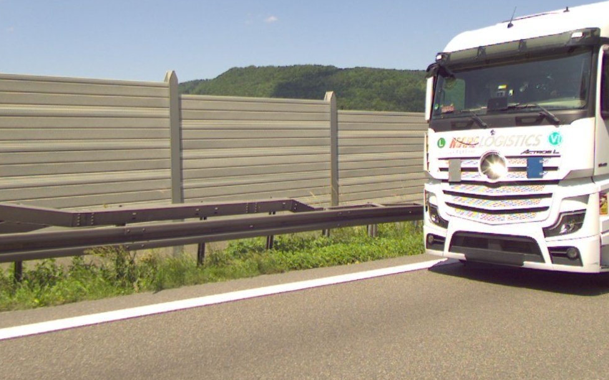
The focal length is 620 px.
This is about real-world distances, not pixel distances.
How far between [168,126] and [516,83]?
5812 millimetres

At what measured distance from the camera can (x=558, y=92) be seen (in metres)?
8.36

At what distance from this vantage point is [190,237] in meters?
8.35

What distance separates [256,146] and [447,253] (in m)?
4.25

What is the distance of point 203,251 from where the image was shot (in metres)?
8.94

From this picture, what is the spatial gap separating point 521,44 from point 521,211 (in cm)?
217

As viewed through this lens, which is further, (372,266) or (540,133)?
(372,266)

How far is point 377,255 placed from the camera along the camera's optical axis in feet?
34.1

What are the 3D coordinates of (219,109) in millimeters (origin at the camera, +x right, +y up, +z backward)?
(-1544, 1401, -11097)

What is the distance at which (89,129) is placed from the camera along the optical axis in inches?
367

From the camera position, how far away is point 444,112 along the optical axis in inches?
359

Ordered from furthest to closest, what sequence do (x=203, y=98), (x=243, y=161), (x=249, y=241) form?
(x=243, y=161) → (x=203, y=98) → (x=249, y=241)

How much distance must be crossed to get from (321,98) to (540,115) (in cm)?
559

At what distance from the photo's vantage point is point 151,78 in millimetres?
10041

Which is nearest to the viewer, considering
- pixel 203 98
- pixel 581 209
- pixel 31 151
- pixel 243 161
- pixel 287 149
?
pixel 581 209

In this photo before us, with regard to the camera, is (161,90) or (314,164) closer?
(161,90)

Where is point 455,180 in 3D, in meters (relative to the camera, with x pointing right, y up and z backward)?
(2.13, 0.13, -9.00)

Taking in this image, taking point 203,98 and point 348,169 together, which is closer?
point 203,98

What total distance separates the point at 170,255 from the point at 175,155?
94.6 inches

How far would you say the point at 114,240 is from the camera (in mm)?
7587

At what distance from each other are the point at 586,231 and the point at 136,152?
660 centimetres

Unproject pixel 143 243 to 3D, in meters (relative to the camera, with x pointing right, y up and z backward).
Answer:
(-2.08, -0.66, -7.84)

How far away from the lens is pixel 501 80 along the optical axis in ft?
32.7
